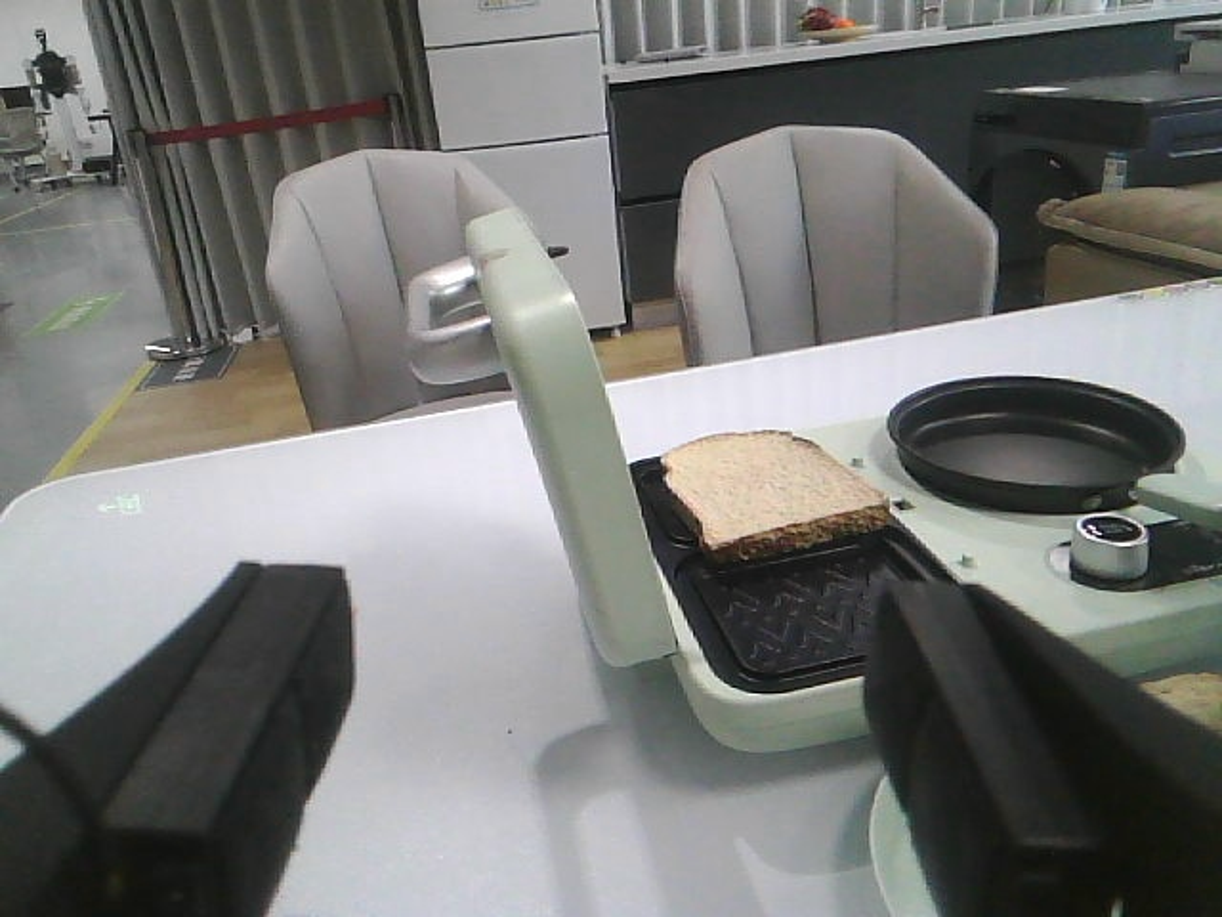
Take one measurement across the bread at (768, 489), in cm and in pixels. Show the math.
Physical size ~ 10.4 cm
Edge pixels: (680, 510), (851, 470)
Size in the image = sqrt((851 - 680)**2 + (510 - 470)**2) = 176 px
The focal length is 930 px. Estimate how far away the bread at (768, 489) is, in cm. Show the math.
Distance from the camera = focal length * physical size / size in the image = 930 * 10.4 / 176 = 55.0 cm
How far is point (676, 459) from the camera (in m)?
0.59
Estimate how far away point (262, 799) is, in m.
0.08
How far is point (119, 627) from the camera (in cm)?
61.4
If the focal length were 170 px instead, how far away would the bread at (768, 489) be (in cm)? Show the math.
Distance from the camera = focal length * physical size / size in the image = 170 * 10.4 / 176 = 10.0 cm
